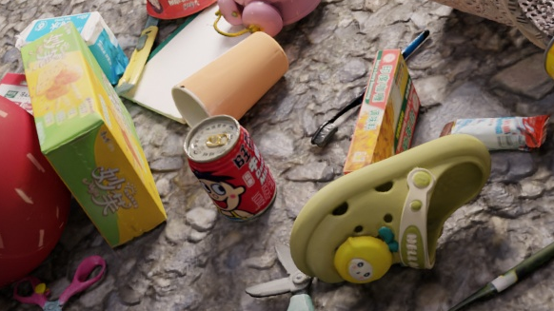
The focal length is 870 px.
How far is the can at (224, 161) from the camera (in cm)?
86.6
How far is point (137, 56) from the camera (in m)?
1.144
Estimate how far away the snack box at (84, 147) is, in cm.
94.8
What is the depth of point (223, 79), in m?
0.945
